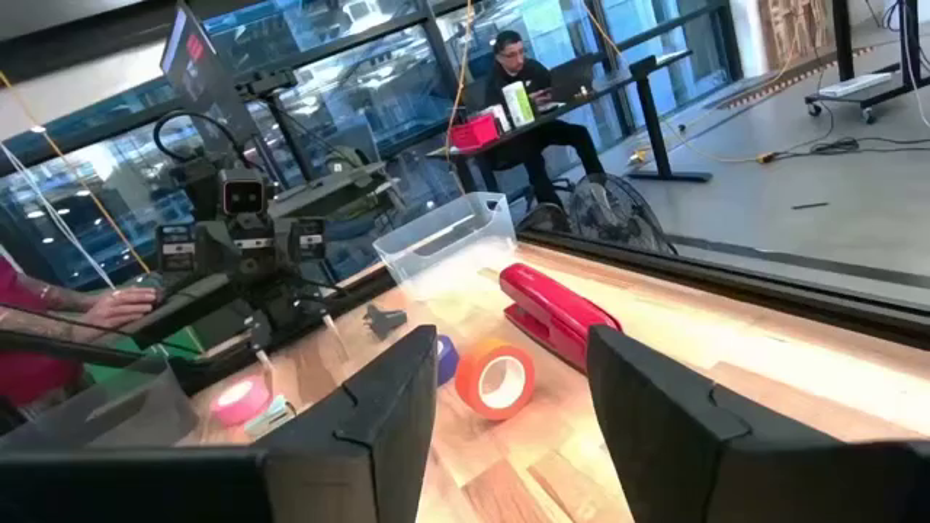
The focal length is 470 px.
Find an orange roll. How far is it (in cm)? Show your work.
Pixel: (496, 356)
Edge pixels: (482, 415), (507, 345)
Size in the image = sqrt((507 - 482)^2 + (415 - 345)^2) = 74 px
True size ≈ 5.8 cm
Distance = focal length * true size / size in the image = 470 * 5.8 / 74 = 36.8 cm
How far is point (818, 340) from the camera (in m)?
0.326
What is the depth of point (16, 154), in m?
3.114
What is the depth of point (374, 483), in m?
0.059
